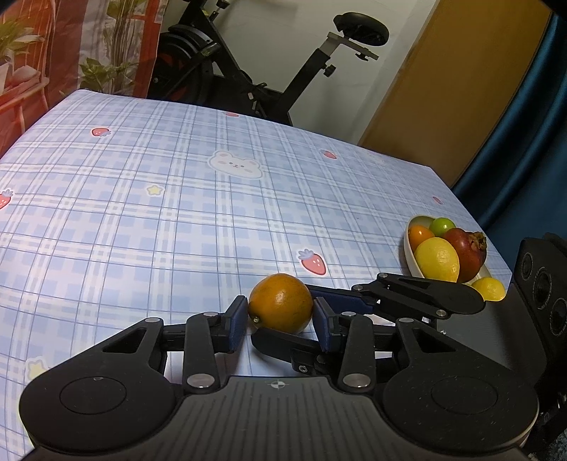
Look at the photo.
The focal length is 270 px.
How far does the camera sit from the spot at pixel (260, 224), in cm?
24.5
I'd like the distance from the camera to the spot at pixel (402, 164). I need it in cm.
54.2
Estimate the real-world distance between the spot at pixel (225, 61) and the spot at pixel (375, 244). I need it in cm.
96.7
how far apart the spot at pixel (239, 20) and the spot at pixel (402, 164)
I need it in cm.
108.1
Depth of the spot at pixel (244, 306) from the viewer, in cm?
13.2
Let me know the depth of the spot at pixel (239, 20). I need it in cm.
93.1
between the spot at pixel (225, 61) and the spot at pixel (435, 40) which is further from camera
spot at pixel (225, 61)
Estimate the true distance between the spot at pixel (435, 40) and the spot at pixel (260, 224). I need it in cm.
63.4
